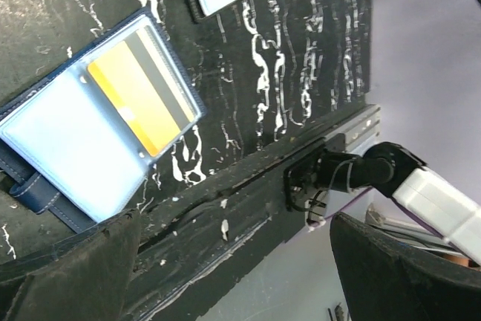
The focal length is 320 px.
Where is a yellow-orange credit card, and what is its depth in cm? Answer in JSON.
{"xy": [134, 75], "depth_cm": 24.1}
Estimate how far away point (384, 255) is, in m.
0.094
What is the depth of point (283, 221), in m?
0.477
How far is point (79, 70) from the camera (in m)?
0.215
